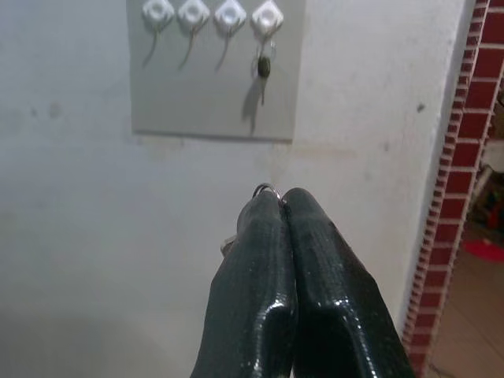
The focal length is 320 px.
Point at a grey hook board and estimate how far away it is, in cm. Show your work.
Pixel: (214, 101)
Edge pixels: (130, 71), (298, 71)
Span in the image = 298 - 130 = 168 px
Physical span ≈ 28.7 cm
Distance from the camera = focal length * physical span / span in the image = 320 * 28.7 / 168 = 54.7 cm
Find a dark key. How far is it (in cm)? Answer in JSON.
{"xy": [264, 68], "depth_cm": 53.2}
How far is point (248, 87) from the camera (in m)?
0.549
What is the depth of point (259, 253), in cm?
6.3
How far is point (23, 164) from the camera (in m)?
0.592
